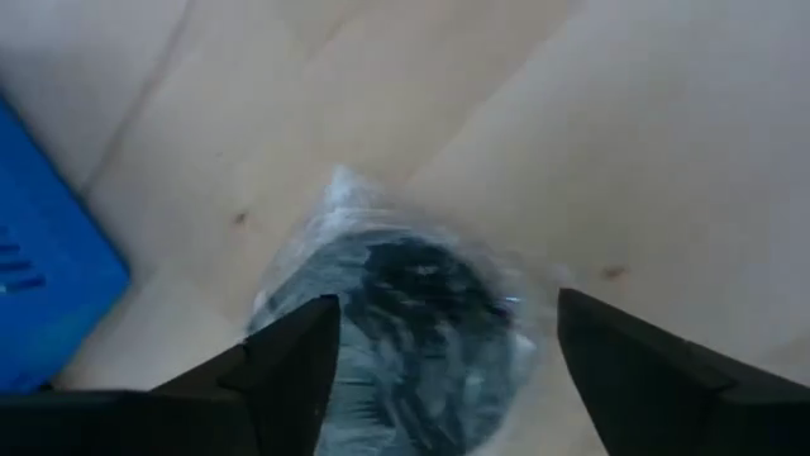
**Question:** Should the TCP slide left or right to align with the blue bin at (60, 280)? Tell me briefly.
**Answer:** From what I can see, left.

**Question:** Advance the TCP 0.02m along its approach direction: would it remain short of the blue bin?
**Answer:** yes

